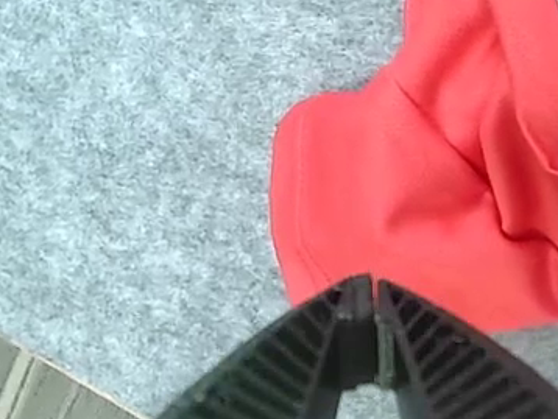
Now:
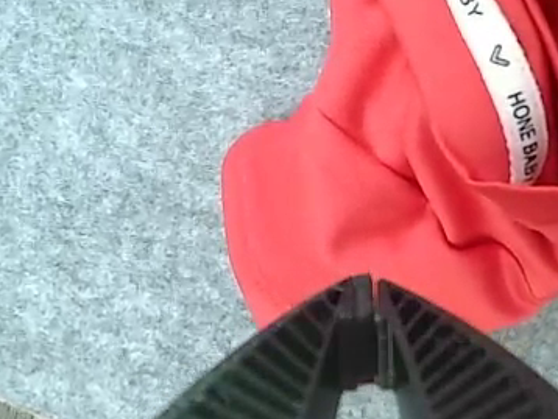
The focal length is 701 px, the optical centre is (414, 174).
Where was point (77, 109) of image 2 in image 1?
[132, 57]
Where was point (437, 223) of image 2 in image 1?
[495, 211]
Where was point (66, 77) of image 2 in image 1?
[125, 23]
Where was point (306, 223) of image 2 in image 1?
[364, 196]
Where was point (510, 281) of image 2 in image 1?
[556, 279]
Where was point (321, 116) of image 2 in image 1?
[398, 87]
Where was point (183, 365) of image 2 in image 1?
[205, 328]
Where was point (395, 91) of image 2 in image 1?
[474, 72]
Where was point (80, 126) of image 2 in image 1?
[133, 75]
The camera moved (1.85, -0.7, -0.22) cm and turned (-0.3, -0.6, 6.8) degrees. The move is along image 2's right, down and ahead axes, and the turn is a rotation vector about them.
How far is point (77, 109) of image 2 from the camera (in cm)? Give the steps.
Same point in image 1: (132, 57)
Lens distortion: small
Without the rotation = (132, 57) rotated by (0.3, 0.6, -6.8) degrees = (128, 87)
Shift in x = 128 - 77 = 51 px
Pixels from centre = 128 - 414 = -286 px
Depth = (focal length * move right - pixels from centre * move ahead) / shift = (701 * 1.85 - (-286) * (-0.22)) / 51 = (1296.85 - 62.92) / 51 = 1233.93 / 51 = 24.2 cm
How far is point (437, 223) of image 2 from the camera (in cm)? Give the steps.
Same point in image 1: (495, 211)
Lens distortion: small
Without the rotation = (495, 211) rotated by (0.3, 0.6, -6.8) degrees = (506, 197)
Shift in x = 506 - 437 = 69 px
Pixels from centre = 506 - 414 = 92 px
Depth = (focal length * move right - pixels from centre * move ahead) / shift = (701 * 1.85 - 92 * (-0.22)) / 69 = (1296.85 - (-20.24)) / 69 = 1317.09 / 69 = 19.1 cm
